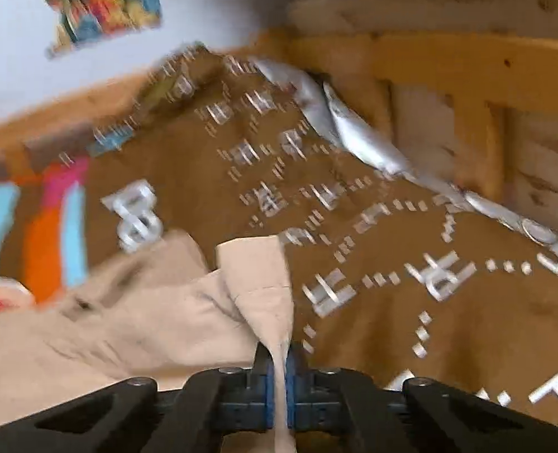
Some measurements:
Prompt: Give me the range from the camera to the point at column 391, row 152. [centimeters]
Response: About 40.7 cm.

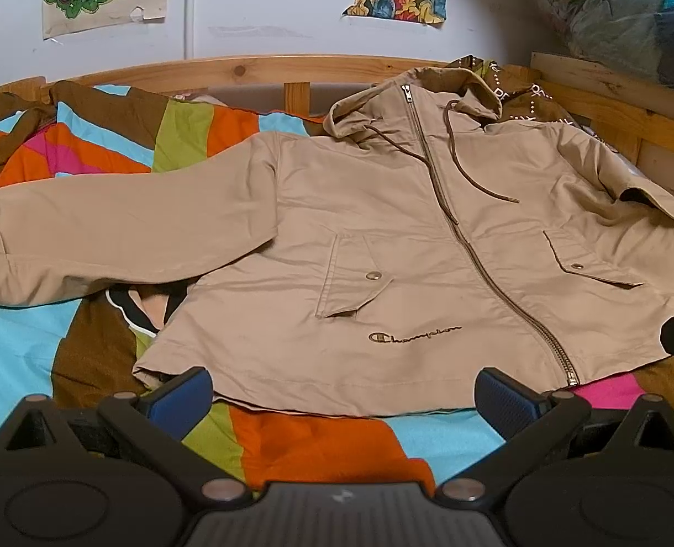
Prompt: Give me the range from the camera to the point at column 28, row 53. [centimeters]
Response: About 53.9 cm.

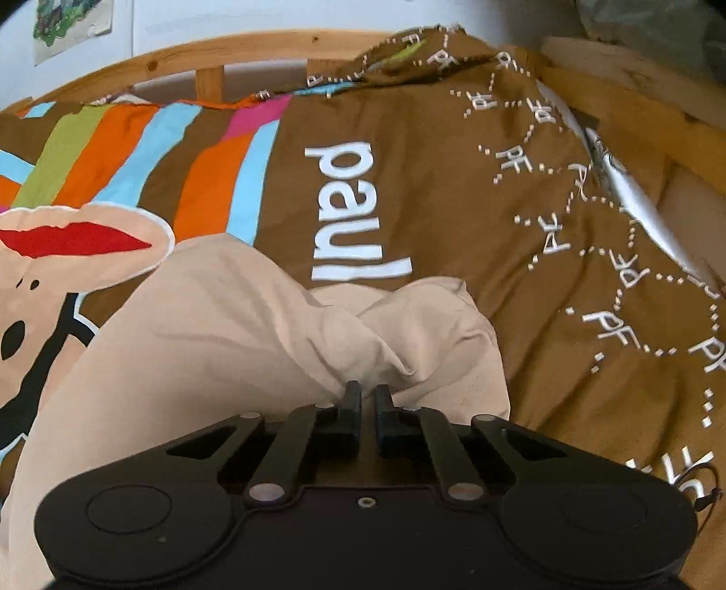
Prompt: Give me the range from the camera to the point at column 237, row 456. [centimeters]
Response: About 7.0 cm.

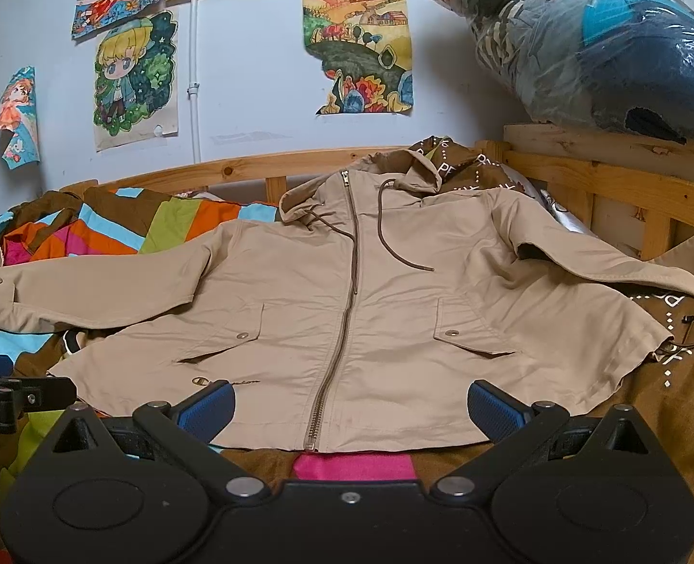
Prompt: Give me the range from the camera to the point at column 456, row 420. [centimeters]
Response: About 23.7 cm.

